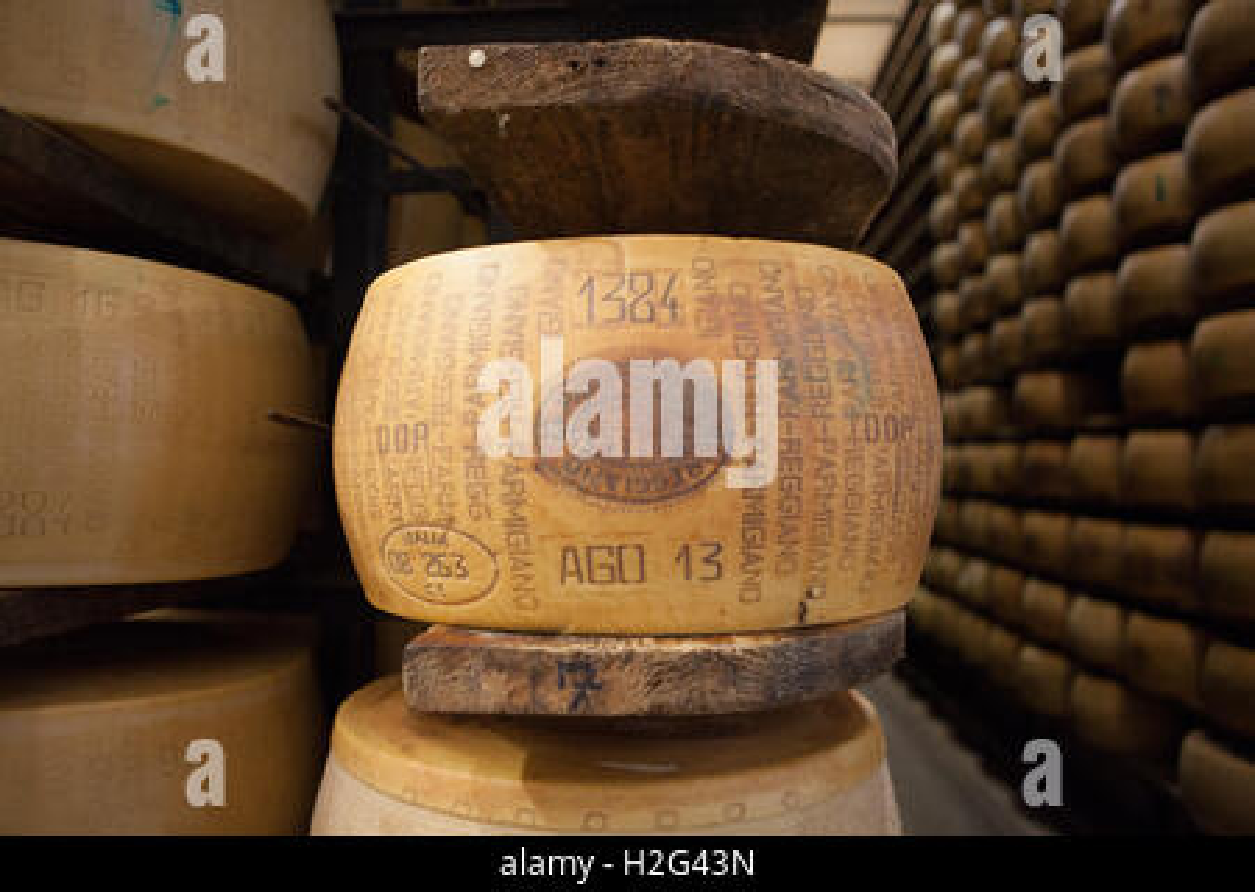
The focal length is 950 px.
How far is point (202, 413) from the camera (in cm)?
93.0
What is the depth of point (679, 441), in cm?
64.3
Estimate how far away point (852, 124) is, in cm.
76.8
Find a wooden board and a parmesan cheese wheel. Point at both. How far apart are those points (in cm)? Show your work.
Wooden board: pixel (642, 673), depth ≈ 63.6 cm
Parmesan cheese wheel: pixel (648, 505), depth ≈ 64.4 cm
Gap in the image plane ≈ 11.2 cm
Depth gap = 64.4 - 63.6 = 0.8 cm
Total distance = √(gap in the image plane² + depth gap²) = √(11.2² + 0.8²) = 11.2 cm
